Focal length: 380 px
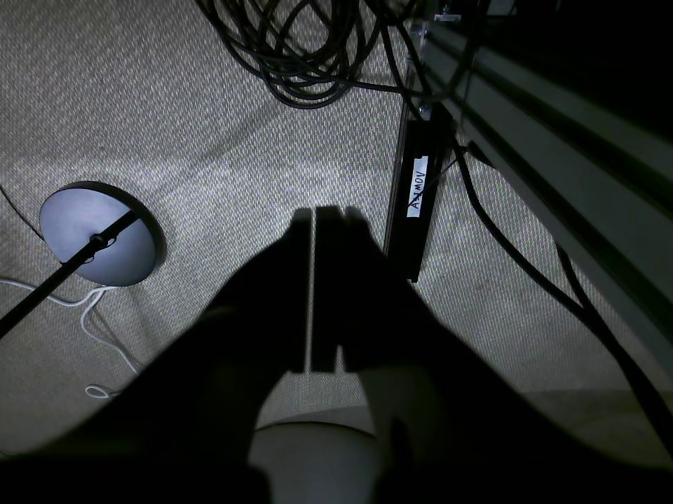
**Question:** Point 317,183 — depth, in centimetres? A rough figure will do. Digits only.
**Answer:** 98

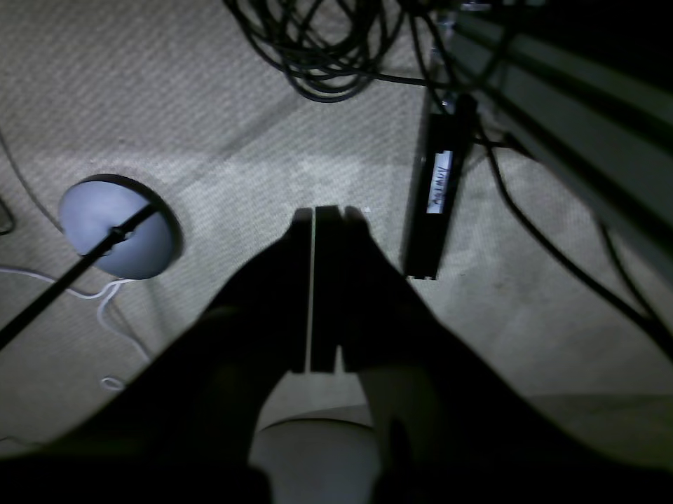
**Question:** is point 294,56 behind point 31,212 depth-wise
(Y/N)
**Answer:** N

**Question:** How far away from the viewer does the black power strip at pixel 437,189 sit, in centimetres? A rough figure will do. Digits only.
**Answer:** 88

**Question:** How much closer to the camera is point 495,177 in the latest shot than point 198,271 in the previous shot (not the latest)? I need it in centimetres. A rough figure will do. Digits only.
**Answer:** 31

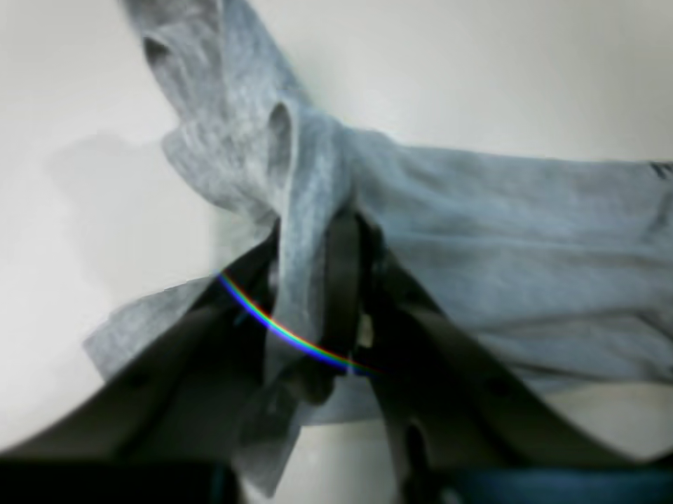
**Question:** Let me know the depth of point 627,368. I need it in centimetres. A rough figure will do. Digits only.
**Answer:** 18

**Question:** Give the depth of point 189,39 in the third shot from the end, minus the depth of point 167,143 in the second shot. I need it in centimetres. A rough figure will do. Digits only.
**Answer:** -15

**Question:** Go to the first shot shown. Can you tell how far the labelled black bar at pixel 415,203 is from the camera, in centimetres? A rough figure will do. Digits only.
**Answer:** 91

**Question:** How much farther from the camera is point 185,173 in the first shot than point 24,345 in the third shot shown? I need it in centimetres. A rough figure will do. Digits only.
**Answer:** 81

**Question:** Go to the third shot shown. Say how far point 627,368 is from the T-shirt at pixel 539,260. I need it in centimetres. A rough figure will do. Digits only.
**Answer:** 7

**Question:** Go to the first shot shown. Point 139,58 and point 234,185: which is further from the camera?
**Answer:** point 234,185

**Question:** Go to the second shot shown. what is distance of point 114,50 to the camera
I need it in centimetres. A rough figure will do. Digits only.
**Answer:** 82

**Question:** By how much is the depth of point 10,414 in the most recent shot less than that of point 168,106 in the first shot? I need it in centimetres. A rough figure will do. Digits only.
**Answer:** 72

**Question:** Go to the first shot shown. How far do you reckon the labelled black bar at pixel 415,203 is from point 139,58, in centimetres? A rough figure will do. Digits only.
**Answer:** 69

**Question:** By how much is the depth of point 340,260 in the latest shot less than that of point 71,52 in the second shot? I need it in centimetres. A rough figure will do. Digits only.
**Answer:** 74

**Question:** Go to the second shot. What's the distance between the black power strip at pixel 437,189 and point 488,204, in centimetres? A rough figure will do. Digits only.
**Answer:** 13

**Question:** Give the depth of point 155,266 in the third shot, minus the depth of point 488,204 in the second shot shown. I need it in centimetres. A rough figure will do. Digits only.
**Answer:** -71

